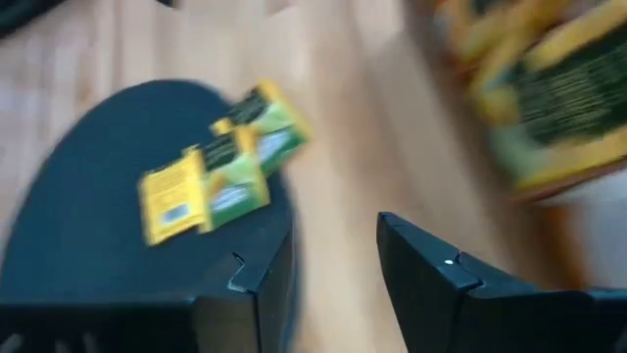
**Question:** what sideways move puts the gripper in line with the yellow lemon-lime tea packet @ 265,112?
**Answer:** left by 5.0 cm

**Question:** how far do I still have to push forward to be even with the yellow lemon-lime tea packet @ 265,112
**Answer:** 18.0 cm

